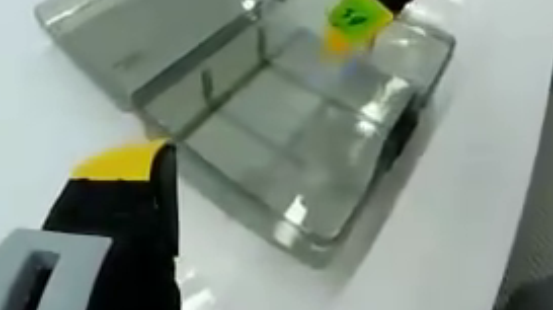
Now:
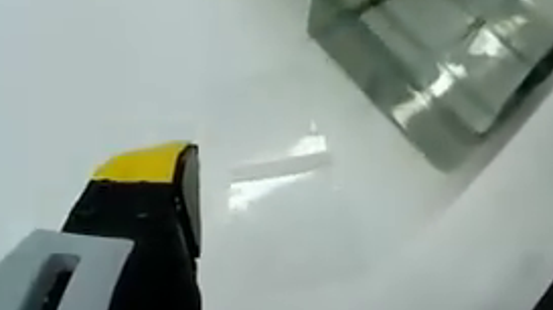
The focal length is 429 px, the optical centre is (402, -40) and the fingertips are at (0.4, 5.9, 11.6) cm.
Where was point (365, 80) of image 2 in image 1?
[212, 195]
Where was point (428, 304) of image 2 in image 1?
out of view
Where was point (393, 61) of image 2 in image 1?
[243, 167]
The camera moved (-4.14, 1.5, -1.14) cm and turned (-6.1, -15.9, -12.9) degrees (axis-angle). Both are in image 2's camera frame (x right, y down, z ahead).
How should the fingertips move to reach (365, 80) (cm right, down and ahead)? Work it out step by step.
Same point in image 1: (212, 195)
Lens distortion: too large to triangulate
Depth by eye ~ 20.9 cm
Right of the camera ~ -1.8 cm
Down from the camera ~ 6.0 cm
Offset = (right, down, depth) - fingertips = (-1.8, 6.0, 20.9) - (0.4, 5.9, 11.6) = (-2.2, 0.1, 9.3) cm
Would closing now pinch that exact spot? no
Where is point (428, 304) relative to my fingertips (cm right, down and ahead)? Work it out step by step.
Same point in image 1: out of view, so can't triangulate
Depth by eye ~ 14.2 cm
Right of the camera ~ 1.2 cm
Down from the camera ~ 15.1 cm
Offset = (right, down, depth) - fingertips = (1.2, 15.1, 14.2) - (0.4, 5.9, 11.6) = (0.8, 9.2, 2.6) cm
Would closing now pinch that exact spot? no
